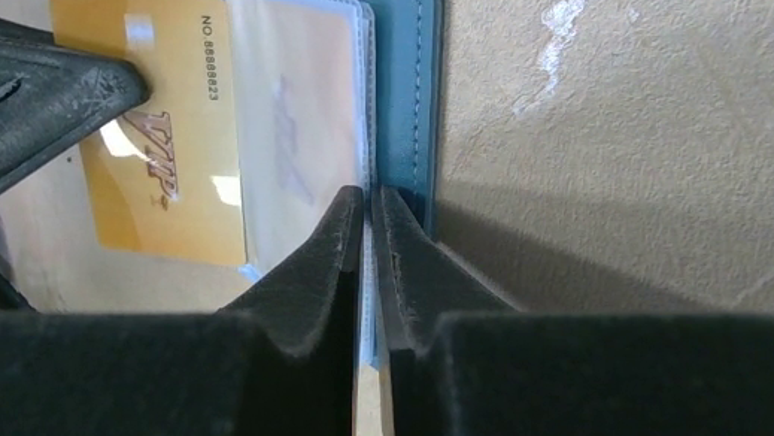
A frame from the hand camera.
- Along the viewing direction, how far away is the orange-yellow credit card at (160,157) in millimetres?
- Somewhere near 198 millimetres.
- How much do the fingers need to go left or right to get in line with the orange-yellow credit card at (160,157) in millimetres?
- Looks like 64 millimetres left.
